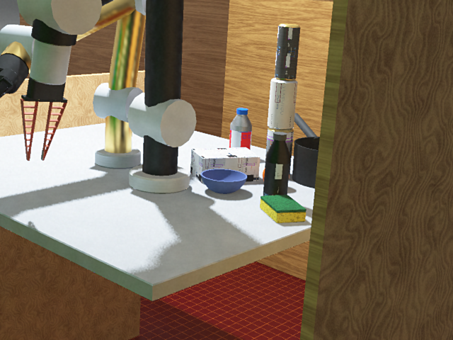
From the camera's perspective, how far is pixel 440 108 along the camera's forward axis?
3.456 ft

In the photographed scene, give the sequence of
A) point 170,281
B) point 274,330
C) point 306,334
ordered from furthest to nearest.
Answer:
1. point 274,330
2. point 170,281
3. point 306,334

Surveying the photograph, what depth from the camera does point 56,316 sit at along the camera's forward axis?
2.339 meters

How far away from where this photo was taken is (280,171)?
1.562 m

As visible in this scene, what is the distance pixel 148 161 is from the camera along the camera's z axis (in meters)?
1.621

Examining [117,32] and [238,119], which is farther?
[238,119]

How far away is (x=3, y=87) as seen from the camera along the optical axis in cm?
139.2

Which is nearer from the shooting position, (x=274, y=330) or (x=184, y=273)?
(x=184, y=273)

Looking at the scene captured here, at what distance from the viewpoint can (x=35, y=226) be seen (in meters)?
1.358

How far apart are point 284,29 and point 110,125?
0.490m

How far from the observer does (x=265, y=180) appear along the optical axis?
1582mm

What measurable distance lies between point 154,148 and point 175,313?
138.6cm

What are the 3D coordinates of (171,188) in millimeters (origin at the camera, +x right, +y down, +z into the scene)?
(-123, 41, 1608)

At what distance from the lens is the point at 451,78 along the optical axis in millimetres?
1058

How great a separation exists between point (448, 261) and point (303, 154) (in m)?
0.587

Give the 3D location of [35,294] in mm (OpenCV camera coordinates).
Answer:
(-602, 392, 2256)

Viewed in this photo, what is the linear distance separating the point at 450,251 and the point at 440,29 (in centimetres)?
39.9
